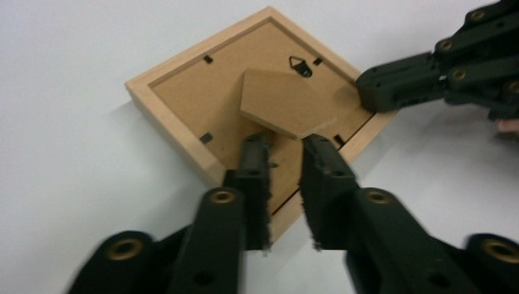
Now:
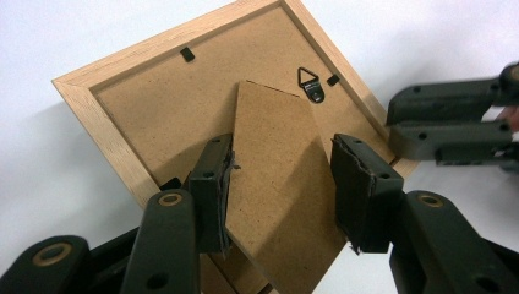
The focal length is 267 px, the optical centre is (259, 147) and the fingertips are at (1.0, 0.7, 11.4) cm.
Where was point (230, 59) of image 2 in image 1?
[238, 58]
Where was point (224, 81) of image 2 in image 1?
[235, 72]
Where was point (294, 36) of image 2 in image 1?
[283, 38]
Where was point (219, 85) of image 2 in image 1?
[232, 74]
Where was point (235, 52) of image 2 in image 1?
[241, 53]
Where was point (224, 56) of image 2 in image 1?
[233, 57]
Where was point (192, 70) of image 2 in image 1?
[212, 68]
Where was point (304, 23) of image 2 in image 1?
[288, 28]
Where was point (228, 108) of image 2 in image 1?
[239, 88]
